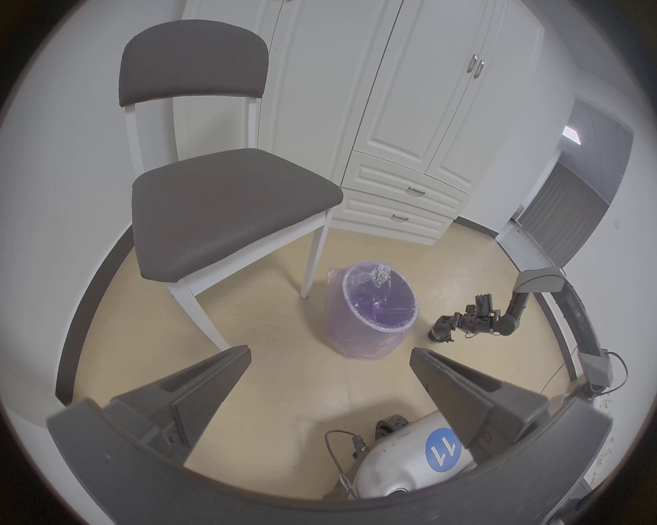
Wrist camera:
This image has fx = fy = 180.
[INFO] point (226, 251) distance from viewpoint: 20.6cm
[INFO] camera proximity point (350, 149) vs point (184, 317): Point (184, 317)
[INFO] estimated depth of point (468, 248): 137.3cm
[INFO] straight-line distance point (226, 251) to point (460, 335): 100.9cm
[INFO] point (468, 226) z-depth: 172.9cm
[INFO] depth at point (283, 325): 58.0cm
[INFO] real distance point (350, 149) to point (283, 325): 75.5cm
